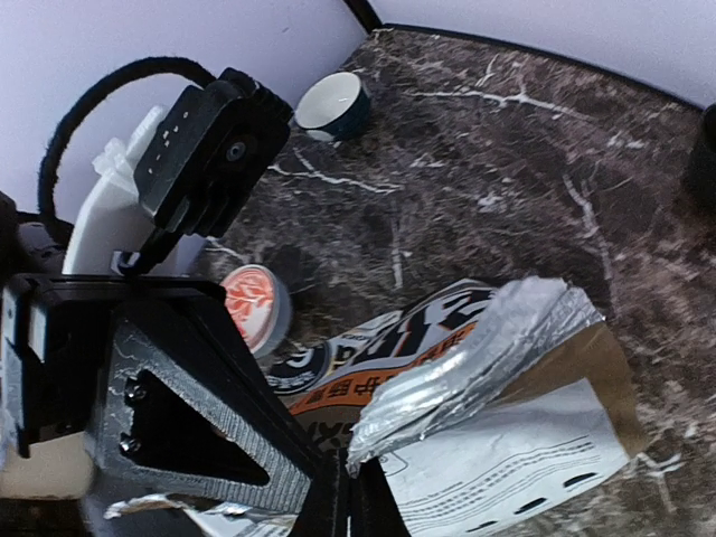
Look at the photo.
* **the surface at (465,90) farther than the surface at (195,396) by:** 0.38 meters
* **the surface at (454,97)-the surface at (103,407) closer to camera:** the surface at (103,407)
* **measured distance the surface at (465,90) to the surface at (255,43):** 0.36 meters
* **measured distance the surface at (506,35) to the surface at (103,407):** 0.64 meters
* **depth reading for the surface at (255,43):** 0.57 meters
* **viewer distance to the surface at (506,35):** 0.48 meters
